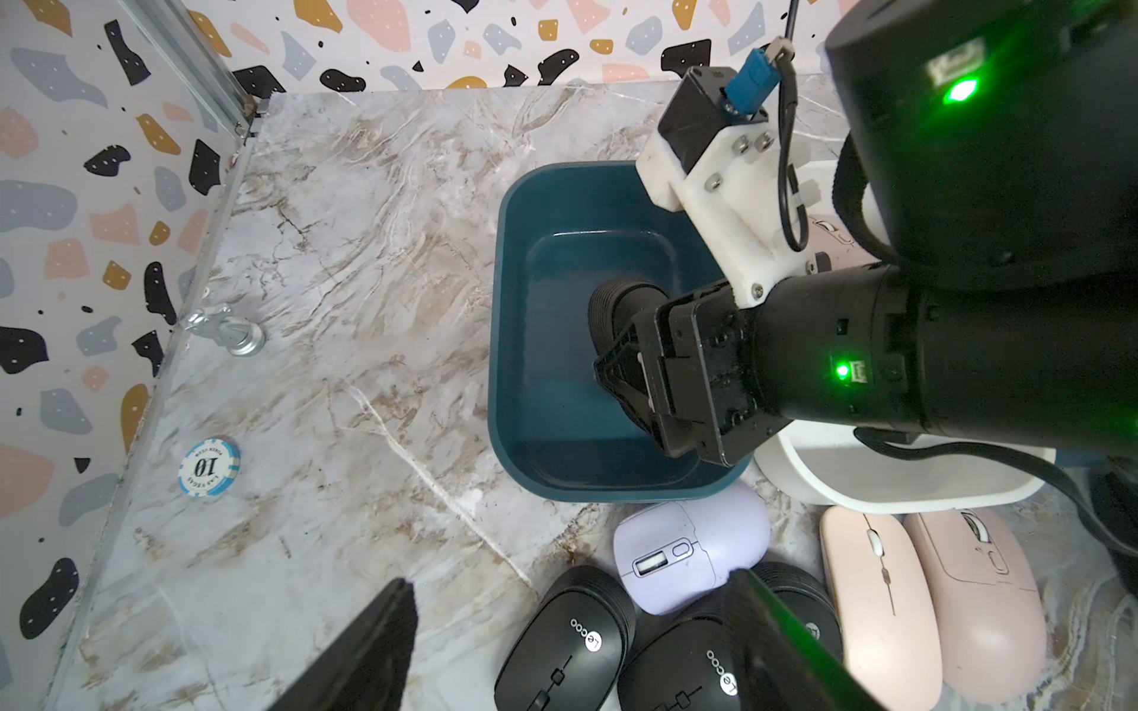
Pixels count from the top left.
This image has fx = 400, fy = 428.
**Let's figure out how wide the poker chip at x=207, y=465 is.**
45 mm

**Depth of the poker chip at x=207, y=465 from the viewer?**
296 mm

